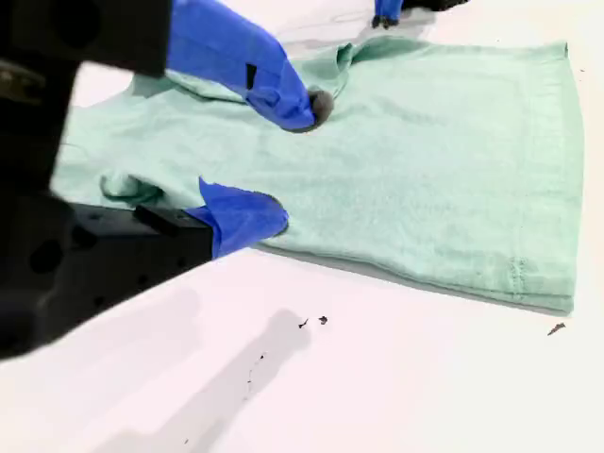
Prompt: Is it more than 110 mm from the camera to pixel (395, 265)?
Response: Yes.

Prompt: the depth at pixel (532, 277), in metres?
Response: ~0.213 m.

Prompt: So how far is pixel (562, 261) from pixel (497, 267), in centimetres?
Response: ~3.5 cm.

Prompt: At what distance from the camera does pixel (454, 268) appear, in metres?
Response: ~0.227 m.

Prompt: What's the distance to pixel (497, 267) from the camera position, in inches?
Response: ~8.7 in.

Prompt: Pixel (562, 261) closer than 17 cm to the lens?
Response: No.

